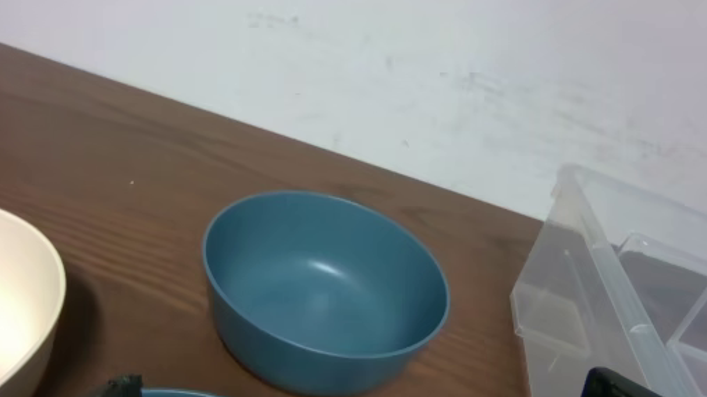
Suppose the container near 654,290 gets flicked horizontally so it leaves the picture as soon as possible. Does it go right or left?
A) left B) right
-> B) right
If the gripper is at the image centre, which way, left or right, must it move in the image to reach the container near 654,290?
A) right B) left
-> A) right
